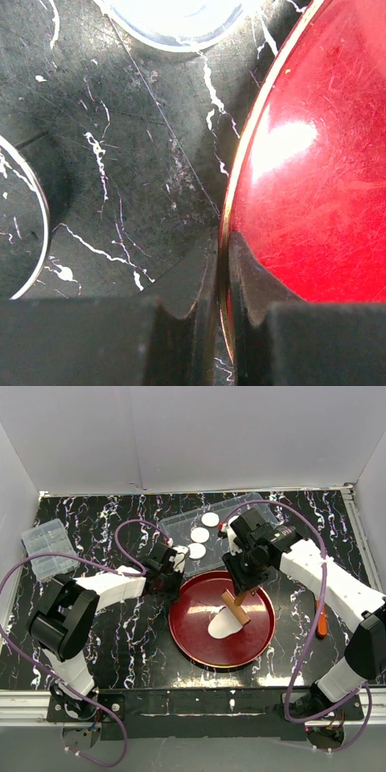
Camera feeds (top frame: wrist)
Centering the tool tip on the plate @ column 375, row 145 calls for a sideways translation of 7cm to the right.
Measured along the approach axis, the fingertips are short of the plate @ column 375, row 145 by 3cm.
